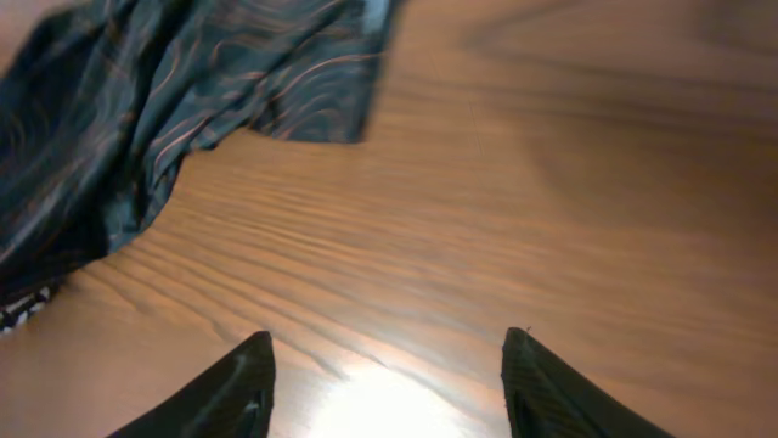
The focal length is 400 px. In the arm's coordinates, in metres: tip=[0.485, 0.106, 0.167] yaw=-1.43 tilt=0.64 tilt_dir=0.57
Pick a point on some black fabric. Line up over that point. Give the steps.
Black fabric: at (141, 74)
Where the gripper would land: (464, 309)
Error right in the image ≈ -0.291 m
Error up in the image ≈ 0.203 m
Image right, in the arm's axes = (cos(yaw), sin(yaw)) = (cos(-1.43), sin(-1.43)) = (0.140, -0.990)
Image up, in the arm's axes = (-sin(yaw), cos(yaw)) = (0.990, 0.140)
Move = error right · image right + error up · image up = -0.291 · (0.140, -0.990) + 0.203 · (0.990, 0.140) = (0.160, 0.317) m
Goal = tip + move = (0.485, 0.106) + (0.160, 0.317) = (0.645, 0.423) m
Distance to move = √(0.160² + 0.317²) = 0.355 m
Lined up before moving (within 0.02 m)? 0.355 ≥ 0.02, so no
